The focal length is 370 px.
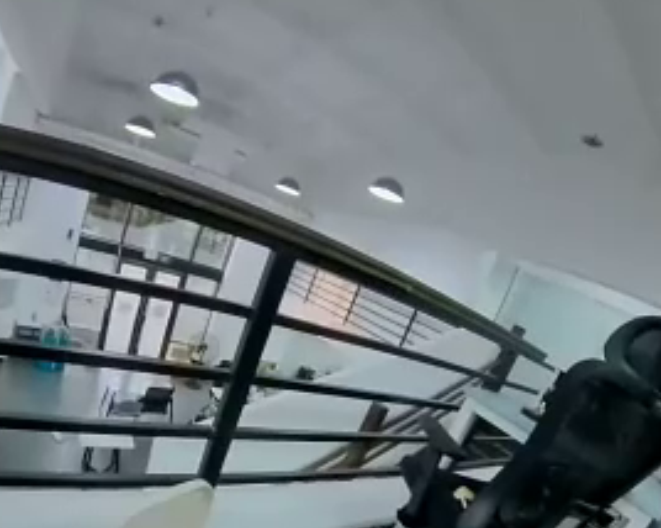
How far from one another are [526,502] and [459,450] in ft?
0.764

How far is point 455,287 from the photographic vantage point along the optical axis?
5.945 meters

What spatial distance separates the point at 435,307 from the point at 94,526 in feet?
4.155

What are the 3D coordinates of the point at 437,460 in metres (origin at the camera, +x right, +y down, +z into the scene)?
(0.333, 0.554, 0.975)

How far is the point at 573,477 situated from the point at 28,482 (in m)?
1.394

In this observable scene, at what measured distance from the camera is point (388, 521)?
1276 mm

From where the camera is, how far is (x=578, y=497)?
0.765m

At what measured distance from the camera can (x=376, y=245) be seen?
6588 millimetres

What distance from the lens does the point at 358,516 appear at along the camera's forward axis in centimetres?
123.7

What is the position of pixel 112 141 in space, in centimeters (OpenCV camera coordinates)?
(-369.1, -236.1, 615.9)

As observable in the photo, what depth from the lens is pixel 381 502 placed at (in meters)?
1.402

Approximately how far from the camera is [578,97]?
123.88 inches

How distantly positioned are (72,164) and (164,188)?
0.176 m

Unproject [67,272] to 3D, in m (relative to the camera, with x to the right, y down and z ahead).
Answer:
(-0.517, -0.014, 0.654)

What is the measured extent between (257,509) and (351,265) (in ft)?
2.890

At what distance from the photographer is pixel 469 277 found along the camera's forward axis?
5.937 m

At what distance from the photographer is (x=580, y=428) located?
741 mm

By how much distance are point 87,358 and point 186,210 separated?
38.5 centimetres
